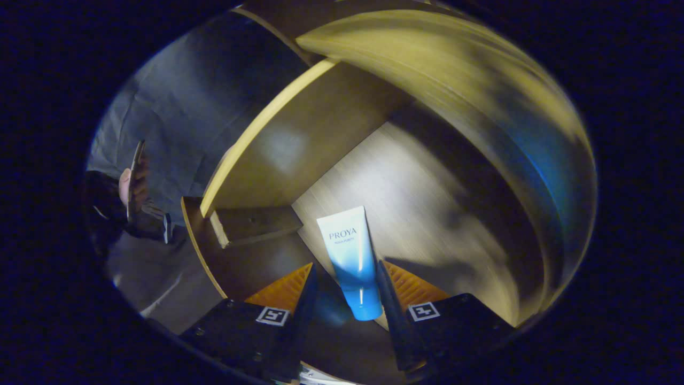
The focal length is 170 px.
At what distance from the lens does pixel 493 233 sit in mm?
115

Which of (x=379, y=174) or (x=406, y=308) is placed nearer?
(x=406, y=308)

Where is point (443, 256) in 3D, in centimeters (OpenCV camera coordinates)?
(9.0, 6.1, 13.8)

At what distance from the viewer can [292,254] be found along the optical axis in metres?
0.169

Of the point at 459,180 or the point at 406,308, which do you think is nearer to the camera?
the point at 406,308

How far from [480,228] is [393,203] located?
3.50 inches

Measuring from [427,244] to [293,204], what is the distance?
0.159m

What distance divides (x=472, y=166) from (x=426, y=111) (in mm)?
74

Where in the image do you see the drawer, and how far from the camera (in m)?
(406, 176), 0.153 m

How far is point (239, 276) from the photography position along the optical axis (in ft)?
0.348

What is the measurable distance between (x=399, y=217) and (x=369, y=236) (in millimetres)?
37

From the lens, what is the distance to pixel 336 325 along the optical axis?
0.131 m

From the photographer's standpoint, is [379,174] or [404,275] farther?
[379,174]

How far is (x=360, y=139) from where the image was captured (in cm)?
16.0

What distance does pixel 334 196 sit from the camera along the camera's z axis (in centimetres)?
18.5

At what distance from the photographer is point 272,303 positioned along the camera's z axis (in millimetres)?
77

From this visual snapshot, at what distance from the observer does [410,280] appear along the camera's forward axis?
0.104 m

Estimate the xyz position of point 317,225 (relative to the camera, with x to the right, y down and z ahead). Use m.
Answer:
(-0.033, 0.033, 0.194)
